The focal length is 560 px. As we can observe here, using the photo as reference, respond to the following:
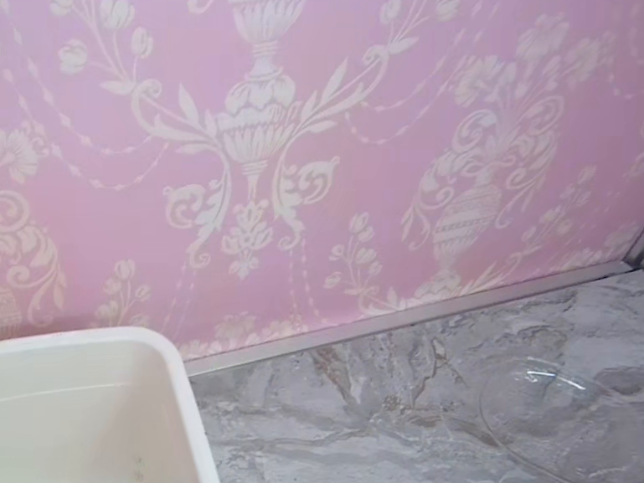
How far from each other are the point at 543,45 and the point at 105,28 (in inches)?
16.63

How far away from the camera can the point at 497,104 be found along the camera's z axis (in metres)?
0.663

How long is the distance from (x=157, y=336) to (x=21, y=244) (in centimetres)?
16.4

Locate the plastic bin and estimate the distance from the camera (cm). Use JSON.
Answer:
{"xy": [33, 413], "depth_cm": 41.7}

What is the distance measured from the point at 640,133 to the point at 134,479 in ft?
2.219

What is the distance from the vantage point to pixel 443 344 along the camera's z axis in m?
0.743

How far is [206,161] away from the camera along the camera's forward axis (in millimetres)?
521

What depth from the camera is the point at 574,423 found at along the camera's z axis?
27.07 inches

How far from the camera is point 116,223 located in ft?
1.660

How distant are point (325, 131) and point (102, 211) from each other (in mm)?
220

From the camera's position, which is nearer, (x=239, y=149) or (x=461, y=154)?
(x=239, y=149)

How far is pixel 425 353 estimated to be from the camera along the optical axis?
2.385 feet

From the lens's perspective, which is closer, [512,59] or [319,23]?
[319,23]

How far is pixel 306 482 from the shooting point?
556 millimetres

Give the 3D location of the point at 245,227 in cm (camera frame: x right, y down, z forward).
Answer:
(-8.0, -1.4, 58.8)

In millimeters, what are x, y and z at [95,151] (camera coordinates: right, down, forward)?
(-190, -75, 457)

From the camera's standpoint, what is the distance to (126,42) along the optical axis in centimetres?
42.5

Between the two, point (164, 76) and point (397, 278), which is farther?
point (397, 278)
